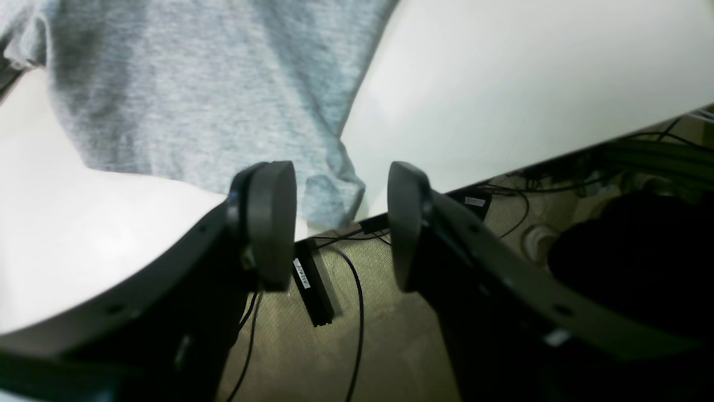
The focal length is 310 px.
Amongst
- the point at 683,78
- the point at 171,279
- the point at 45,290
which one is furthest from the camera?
the point at 45,290

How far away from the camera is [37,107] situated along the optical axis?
13.6cm

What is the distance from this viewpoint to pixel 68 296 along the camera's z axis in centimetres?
15.5

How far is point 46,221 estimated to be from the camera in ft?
0.486

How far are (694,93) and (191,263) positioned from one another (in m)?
0.178

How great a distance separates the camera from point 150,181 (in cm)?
13.7

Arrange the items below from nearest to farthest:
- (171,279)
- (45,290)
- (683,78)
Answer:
1. (171,279)
2. (683,78)
3. (45,290)

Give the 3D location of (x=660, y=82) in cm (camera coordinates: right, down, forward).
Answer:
(11.3, -4.4, 11.3)

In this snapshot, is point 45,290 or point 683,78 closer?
point 683,78

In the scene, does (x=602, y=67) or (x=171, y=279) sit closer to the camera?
(x=171, y=279)

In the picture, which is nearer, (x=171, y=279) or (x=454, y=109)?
(x=171, y=279)

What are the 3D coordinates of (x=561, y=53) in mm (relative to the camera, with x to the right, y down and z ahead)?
(76, -55, 113)

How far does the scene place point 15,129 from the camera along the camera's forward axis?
0.459 ft

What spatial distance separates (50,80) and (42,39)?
1.8 cm

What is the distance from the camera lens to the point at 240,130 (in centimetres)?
12.7

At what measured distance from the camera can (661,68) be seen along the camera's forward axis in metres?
0.111

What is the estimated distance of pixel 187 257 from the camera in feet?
0.222

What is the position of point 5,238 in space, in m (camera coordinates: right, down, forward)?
(-0.180, 0.019, 0.152)

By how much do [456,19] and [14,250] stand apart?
0.236m

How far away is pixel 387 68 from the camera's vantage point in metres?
0.119

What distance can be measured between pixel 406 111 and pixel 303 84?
1.67 inches

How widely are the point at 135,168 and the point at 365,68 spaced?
109mm
